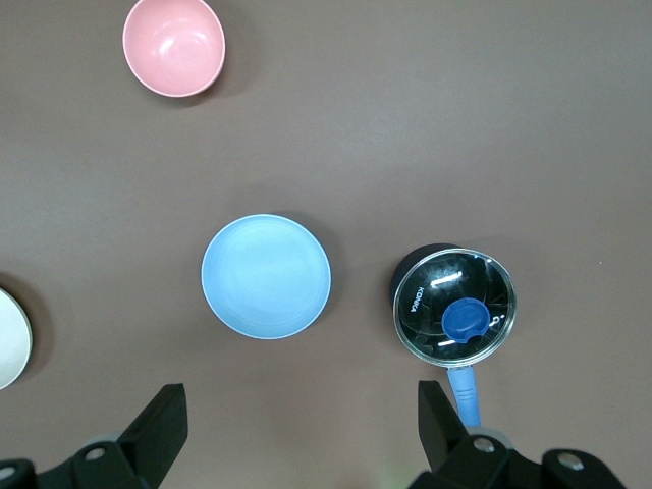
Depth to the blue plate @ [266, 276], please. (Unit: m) 0.621 m.
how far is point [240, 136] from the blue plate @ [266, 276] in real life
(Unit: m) 0.218 m.
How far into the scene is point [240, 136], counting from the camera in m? 0.589 m.
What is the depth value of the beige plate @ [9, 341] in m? 0.614 m.
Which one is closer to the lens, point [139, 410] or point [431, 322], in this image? Point [431, 322].
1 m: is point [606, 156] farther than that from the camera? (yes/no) No.
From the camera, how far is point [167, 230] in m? 0.615 m.
